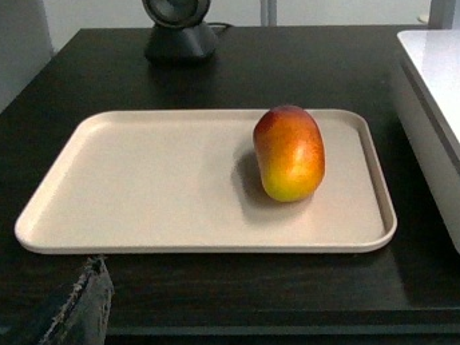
<question>If this image were a map with north pointing up, which of the round black scanner or the mango would lie further north?</question>
<answer>The round black scanner</answer>
<question>In the camera image, which way does the gripper travel when it goes straight from the mango over to the round black scanner: left or right?</question>
<answer>Left</answer>
<question>Compared with the round black scanner, does the mango need the focus ring turned more toward infinity?</question>
<answer>No</answer>
<question>Which side of the mango would I tap, right or left as seen in the image, to move it closer to the round black scanner?</question>
<answer>Right</answer>
<question>If you index the photo as a matrix with rows counted from the top, does the mango sit in an earlier row than the round black scanner?</question>
<answer>No</answer>
